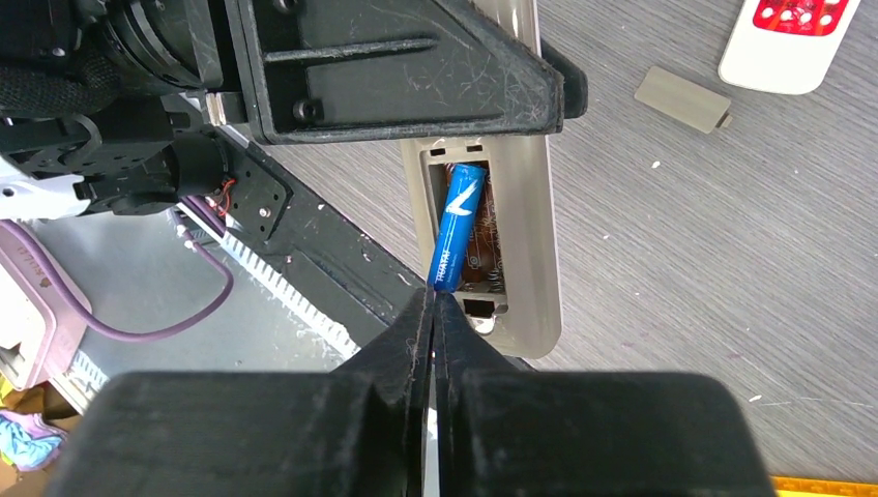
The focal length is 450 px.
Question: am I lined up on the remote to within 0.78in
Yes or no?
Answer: no

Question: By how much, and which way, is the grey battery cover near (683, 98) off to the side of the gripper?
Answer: 6.4in to the right, roughly.

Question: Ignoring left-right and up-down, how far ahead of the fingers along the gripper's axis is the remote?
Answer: Roughly 0.3in.

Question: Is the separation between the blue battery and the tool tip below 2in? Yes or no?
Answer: yes

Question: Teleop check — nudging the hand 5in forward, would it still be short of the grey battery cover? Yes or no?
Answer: yes

